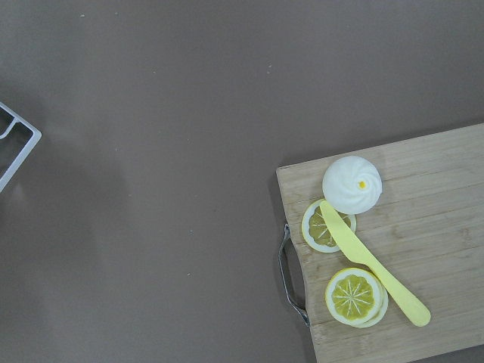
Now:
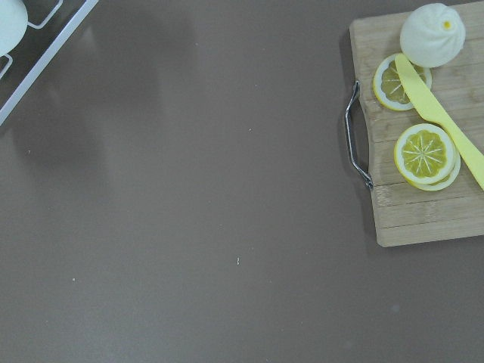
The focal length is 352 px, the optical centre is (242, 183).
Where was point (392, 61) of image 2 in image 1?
[317, 207]
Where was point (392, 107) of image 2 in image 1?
[321, 250]
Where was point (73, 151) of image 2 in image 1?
[13, 309]
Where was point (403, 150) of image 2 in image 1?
[333, 295]
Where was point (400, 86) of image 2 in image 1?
[327, 230]
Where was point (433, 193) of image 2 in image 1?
[366, 328]
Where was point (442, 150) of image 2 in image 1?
[369, 291]
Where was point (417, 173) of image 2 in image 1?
[347, 316]
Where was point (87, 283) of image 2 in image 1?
out of view
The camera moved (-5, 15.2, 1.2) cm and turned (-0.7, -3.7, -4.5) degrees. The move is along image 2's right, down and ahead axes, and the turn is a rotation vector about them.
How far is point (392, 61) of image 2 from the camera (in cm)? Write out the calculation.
Same point in image 1: (317, 207)
Lens distortion: small
With the camera's turn undone = (317, 207) rotated by (0.7, 3.7, 4.5) degrees = (339, 210)
Disparity in y = 210 - 61 = 149 px
Pixels from centre = 210 - 183 = 27 px
Depth = (focal length * move down - pixels from centre * move ahead) / disparity = (352 * 15.2 - 27 * 1.2) / 149 = (5350.4 - 32.4) / 149 = 5318 / 149 = 35.7 cm
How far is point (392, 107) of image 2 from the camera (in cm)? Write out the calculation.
Same point in image 1: (321, 250)
Lens distortion: small
With the camera's turn undone = (321, 250) rotated by (0.7, 3.7, 4.5) degrees = (340, 254)
Disparity in y = 254 - 107 = 147 px
Pixels from centre = 254 - 183 = 71 px
Depth = (focal length * move down - pixels from centre * move ahead) / disparity = (352 * 15.2 - 71 * 1.2) / 147 = (5350.4 - 85.2) / 147 = 5265.2 / 147 = 35.8 cm
